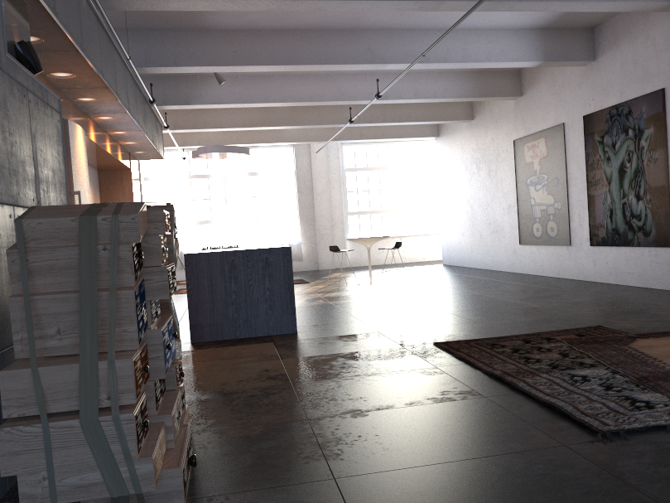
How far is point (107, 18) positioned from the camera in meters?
7.27

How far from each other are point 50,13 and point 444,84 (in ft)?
31.3

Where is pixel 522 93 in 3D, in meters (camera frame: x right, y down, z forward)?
(3.62, -3.07, 13.99)

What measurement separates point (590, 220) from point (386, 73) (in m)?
4.70

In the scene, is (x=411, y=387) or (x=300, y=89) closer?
(x=411, y=387)

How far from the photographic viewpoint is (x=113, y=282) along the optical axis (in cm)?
295

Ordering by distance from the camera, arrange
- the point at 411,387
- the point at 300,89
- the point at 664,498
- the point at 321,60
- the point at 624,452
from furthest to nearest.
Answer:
the point at 300,89 > the point at 321,60 > the point at 411,387 > the point at 624,452 > the point at 664,498

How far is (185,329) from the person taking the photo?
9.35m

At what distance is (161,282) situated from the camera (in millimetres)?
3433

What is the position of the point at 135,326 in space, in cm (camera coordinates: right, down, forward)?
(-80, 30, 305)

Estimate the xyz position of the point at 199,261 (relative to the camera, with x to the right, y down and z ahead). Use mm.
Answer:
(-1447, 108, 8034)

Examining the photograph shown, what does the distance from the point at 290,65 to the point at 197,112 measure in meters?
5.96

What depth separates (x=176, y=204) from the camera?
21433 millimetres

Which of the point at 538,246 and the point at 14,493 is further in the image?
the point at 538,246

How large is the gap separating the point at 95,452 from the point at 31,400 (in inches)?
12.2

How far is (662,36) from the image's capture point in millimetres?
9350

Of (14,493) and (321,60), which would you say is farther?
(321,60)

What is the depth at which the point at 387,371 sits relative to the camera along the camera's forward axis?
5548 mm

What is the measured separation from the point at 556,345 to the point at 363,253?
1651cm

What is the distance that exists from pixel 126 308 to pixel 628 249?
9111 millimetres

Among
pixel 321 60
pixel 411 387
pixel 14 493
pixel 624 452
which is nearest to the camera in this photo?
pixel 624 452

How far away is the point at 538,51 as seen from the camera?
10978 mm

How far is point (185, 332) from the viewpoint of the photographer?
29.5 ft
